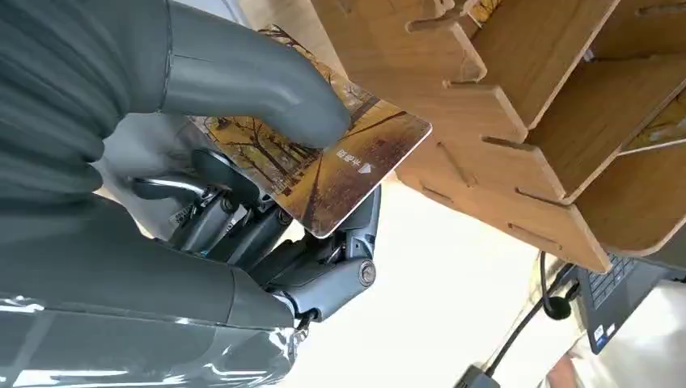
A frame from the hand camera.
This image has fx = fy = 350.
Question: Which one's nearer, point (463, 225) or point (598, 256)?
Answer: point (598, 256)

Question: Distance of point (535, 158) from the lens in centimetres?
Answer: 11.6 cm

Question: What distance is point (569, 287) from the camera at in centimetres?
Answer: 40.4 cm

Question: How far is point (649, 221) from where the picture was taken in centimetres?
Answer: 13.7 cm

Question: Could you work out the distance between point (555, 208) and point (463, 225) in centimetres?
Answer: 15.4 cm

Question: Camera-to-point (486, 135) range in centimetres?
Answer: 13.0 cm

